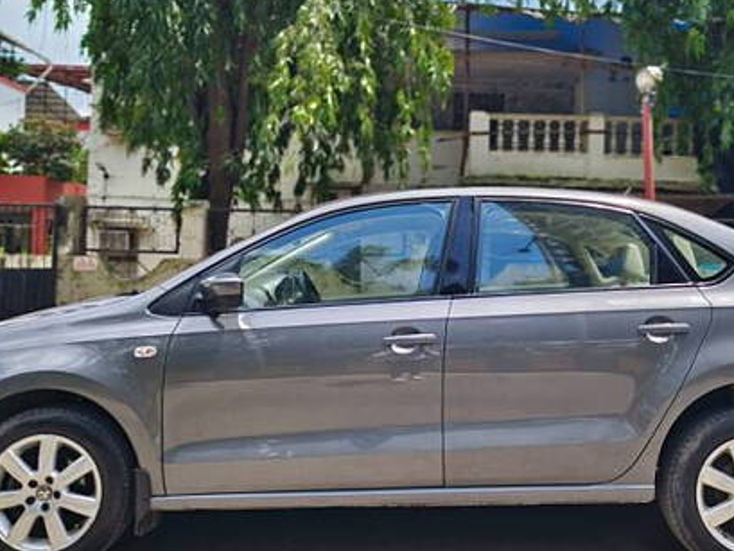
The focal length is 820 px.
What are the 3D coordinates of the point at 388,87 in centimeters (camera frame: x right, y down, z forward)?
(30, -264, 1138)

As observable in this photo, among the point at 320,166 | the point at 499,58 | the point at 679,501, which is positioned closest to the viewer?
the point at 679,501

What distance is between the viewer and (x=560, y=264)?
3673 millimetres

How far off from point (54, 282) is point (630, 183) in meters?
9.62

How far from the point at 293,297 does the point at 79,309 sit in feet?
3.24

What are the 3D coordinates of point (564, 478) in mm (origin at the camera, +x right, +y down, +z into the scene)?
(840, 860, 3501)

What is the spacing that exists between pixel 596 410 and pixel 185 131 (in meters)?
8.24

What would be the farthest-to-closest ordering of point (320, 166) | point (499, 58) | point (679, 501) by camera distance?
point (499, 58) > point (320, 166) > point (679, 501)

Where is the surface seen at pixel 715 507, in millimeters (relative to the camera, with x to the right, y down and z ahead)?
(1465, 973, 3439)

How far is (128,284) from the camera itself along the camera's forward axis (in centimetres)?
1117

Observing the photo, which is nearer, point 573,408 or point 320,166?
point 573,408

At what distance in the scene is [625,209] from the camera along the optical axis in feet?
12.4

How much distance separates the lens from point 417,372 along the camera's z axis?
348cm

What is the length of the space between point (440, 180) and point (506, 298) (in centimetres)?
1286

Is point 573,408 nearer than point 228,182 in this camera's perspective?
Yes

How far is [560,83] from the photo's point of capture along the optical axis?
1770cm

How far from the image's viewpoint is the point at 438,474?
3.50 m

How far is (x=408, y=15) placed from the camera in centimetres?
1144

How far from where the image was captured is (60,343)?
3602mm

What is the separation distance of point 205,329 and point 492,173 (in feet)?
38.3

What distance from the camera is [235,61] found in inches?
438

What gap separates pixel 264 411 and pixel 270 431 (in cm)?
9
